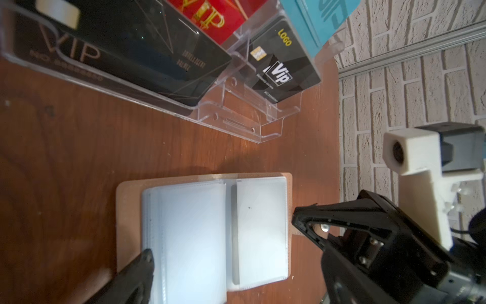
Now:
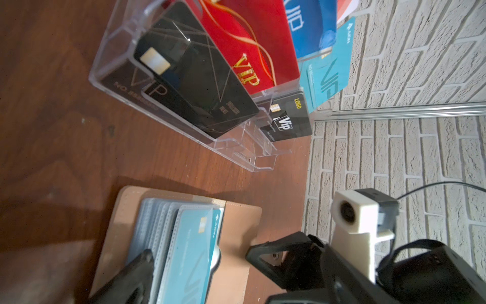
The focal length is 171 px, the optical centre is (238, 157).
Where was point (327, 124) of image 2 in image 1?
[357, 77]
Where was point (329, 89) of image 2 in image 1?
[334, 15]
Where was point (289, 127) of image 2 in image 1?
[288, 77]
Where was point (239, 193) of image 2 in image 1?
[246, 168]
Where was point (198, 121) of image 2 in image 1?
[159, 87]
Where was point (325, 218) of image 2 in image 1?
[368, 185]
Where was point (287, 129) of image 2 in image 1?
[286, 81]
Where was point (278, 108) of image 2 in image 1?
[262, 52]
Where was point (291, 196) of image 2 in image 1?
[320, 167]
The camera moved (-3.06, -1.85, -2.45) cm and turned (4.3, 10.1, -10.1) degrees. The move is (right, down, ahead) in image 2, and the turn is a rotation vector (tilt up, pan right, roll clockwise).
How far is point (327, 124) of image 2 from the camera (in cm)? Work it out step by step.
In image 1: (357, 77)
Lens distortion: small
Without the rotation = (357, 77) rotated by (-4.3, -10.1, 10.1) degrees = (324, 116)
Parallax in y = 116 - 124 = -8 px, too small to triangulate
Depth by eye ≈ 81.8 cm
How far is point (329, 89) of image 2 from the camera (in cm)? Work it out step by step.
In image 1: (334, 15)
Lens distortion: small, but non-square pixels can throw off triangulation
Depth by eye ≈ 20.0 cm
